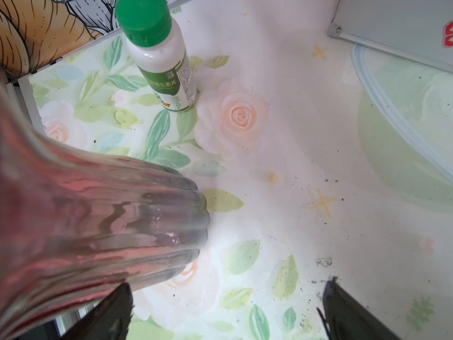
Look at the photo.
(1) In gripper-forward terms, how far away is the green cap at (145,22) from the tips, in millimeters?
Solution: 121mm
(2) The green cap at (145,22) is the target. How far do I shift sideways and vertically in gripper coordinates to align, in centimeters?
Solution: 6.5cm left, 12.3cm up
